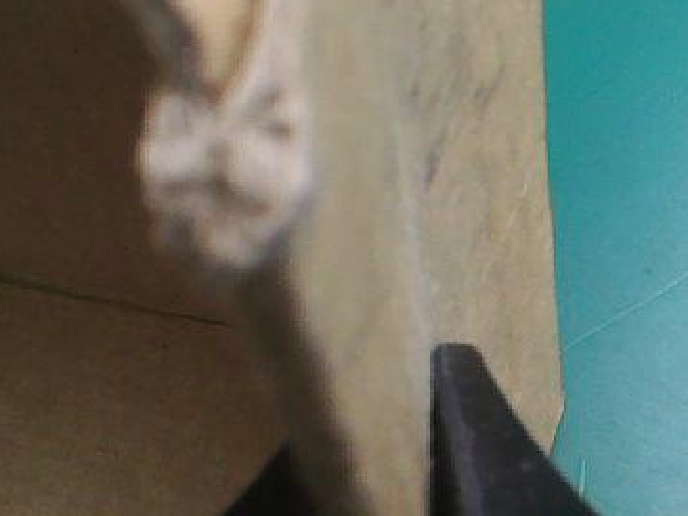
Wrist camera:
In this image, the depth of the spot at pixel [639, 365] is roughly 0.223 m.
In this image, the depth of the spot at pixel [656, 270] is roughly 0.232 m.
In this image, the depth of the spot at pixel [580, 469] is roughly 0.217 m.
